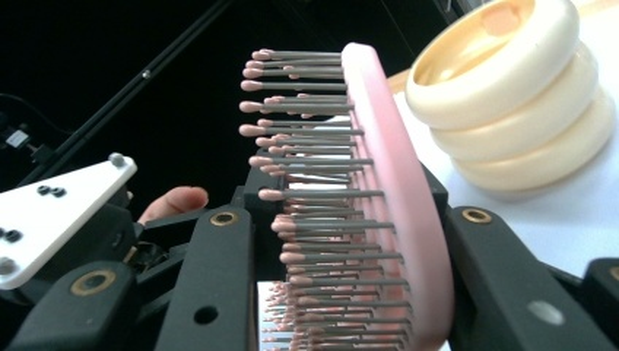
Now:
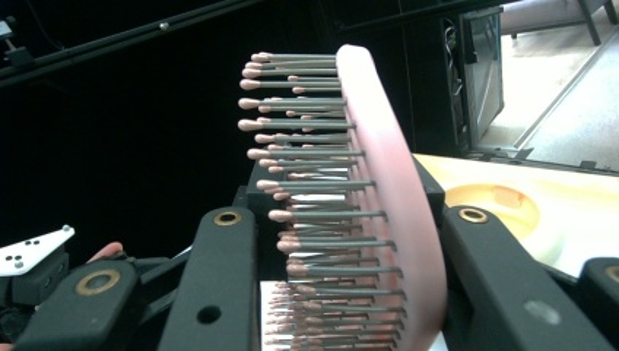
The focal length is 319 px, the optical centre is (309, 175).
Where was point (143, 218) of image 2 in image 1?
hidden
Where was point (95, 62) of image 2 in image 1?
[103, 132]
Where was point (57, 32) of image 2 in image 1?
[63, 120]
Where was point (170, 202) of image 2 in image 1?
hidden
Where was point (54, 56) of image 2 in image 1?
[68, 141]
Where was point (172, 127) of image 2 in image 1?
[193, 162]
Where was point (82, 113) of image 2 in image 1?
hidden
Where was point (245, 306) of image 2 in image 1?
on the gripper
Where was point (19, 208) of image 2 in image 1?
hidden
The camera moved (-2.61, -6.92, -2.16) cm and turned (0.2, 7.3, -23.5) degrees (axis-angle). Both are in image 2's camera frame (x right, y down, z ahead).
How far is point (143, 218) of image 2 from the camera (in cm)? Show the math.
Match in image 1: hidden, so can't triangulate
Depth ≈ 111.6 cm
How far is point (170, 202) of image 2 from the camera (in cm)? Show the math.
Match in image 1: hidden, so can't triangulate
Depth ≈ 115.8 cm
